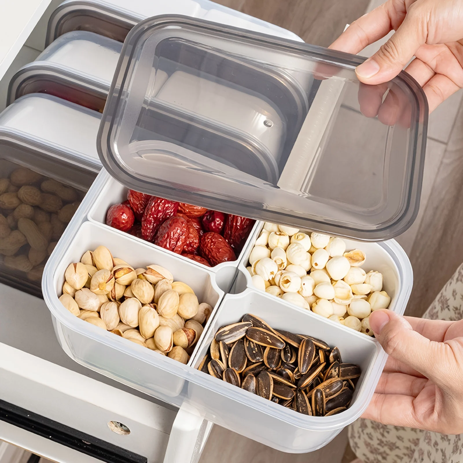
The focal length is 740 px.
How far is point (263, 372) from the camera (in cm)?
44.8
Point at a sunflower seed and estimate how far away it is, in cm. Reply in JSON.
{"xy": [265, 338], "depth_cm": 45.7}
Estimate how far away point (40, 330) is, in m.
0.485
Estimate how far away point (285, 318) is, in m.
0.466
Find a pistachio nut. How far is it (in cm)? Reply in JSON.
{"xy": [148, 321], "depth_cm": 44.9}
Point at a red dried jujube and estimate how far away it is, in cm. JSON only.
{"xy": [156, 215], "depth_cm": 49.1}
